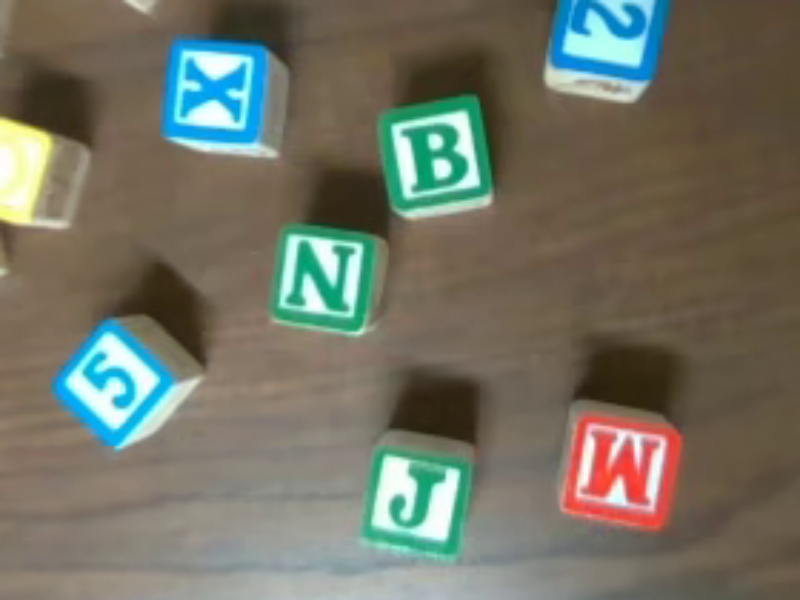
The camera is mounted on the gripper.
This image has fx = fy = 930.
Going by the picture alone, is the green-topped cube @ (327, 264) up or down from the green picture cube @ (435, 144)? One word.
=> down
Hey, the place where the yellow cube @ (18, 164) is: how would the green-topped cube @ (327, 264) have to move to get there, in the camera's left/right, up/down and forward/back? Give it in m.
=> left by 0.097 metres, up by 0.032 metres, forward by 0.012 metres
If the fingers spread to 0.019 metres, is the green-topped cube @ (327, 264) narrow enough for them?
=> nope
